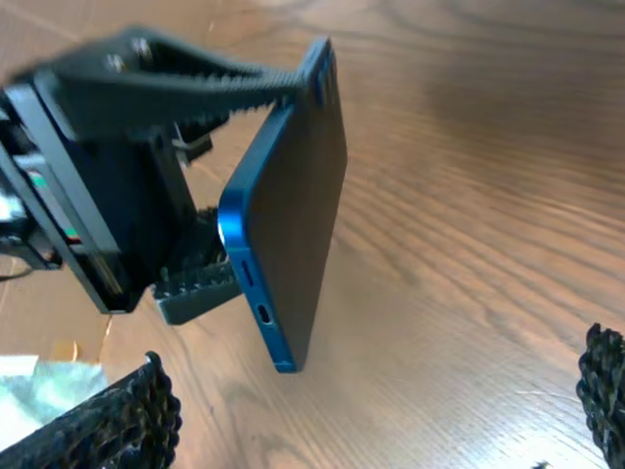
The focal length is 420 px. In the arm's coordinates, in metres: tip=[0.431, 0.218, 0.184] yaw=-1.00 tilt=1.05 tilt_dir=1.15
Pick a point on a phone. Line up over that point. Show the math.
Phone: pixel (279, 201)
Going straight down, the gripper lands at: (609, 398)
Error right in the picture: about -0.031 m
Error up in the picture: about 0.054 m
Picture right, in the arm's axes = (cos(yaw), sin(yaw)) = (cos(-1.00), sin(-1.00)) = (0.540, -0.841)
Picture up, in the arm's axes = (-sin(yaw), cos(yaw)) = (0.841, 0.540)
Move = error right * picture right + error up * picture up = -0.031 * (0.540, -0.841) + 0.054 * (0.841, 0.540) = (0.029, 0.055) m
New position = tip + move = (0.431, 0.218) + (0.029, 0.055) = (0.460, 0.273) m
Distance to move = sqrt(0.029^2 + 0.055^2) = 0.062 m
Lined up already (within 0.02 m)? 0.062 >= 0.02, so no
